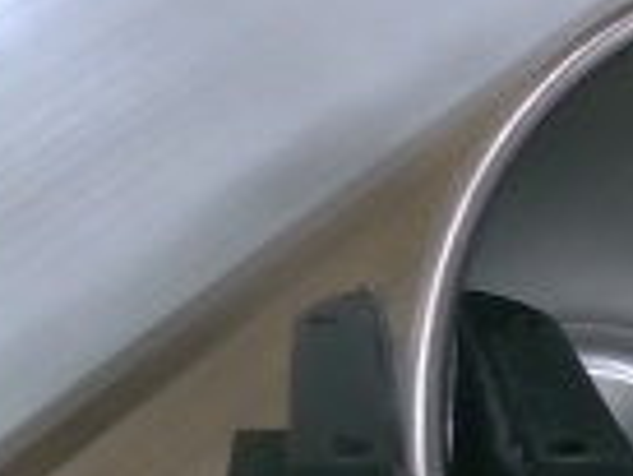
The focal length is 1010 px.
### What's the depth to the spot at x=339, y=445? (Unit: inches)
roughly 3.2in

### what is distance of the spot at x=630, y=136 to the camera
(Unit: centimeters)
roughly 14.2cm

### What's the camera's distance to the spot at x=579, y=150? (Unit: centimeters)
roughly 14.1cm

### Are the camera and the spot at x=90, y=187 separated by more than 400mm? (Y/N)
N

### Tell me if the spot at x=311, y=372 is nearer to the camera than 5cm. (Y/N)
N

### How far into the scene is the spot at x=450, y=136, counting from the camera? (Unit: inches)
roughly 9.3in

